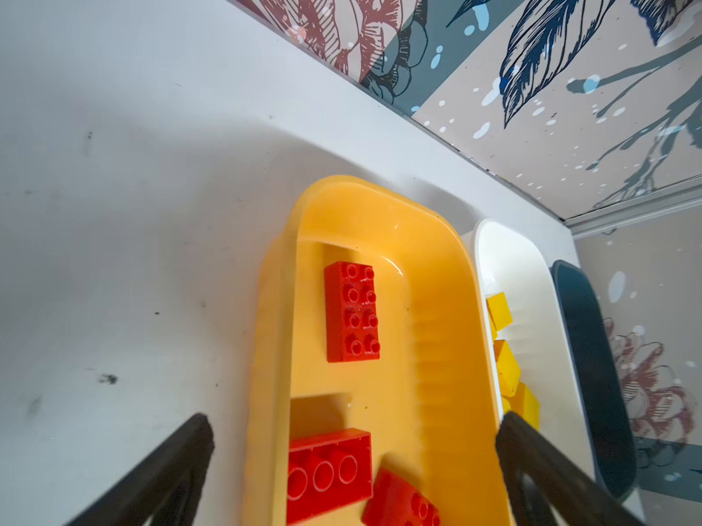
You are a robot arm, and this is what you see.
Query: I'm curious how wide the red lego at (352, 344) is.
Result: roughly 0.035 m
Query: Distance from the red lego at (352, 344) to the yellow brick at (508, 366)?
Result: approx 0.184 m
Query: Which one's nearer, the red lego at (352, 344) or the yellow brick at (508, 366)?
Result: Should be the red lego.
